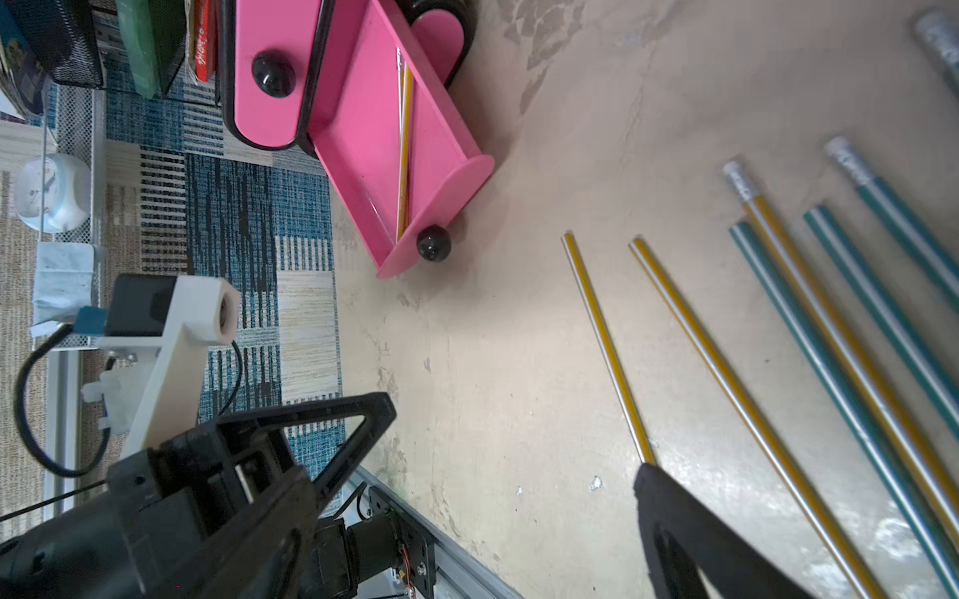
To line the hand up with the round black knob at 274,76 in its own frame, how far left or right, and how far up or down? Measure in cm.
Move the gripper 16.0 cm left and 11.5 cm up.

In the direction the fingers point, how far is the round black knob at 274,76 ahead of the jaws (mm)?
247 mm along the approach axis.

